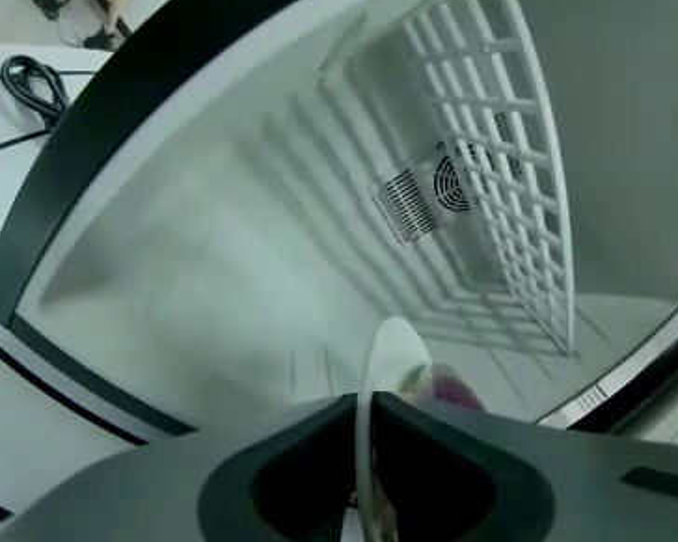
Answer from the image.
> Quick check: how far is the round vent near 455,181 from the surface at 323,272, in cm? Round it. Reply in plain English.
The real-world distance between the round vent near 455,181 and the surface at 323,272 is approximately 19 centimeters.
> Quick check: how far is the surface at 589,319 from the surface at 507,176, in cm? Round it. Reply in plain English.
The real-world distance between the surface at 589,319 and the surface at 507,176 is approximately 23 centimeters.
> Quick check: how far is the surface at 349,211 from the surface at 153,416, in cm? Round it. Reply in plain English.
The real-world distance between the surface at 349,211 and the surface at 153,416 is approximately 26 centimeters.
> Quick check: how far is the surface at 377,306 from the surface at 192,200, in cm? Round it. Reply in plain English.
The real-world distance between the surface at 377,306 and the surface at 192,200 is approximately 27 centimeters.
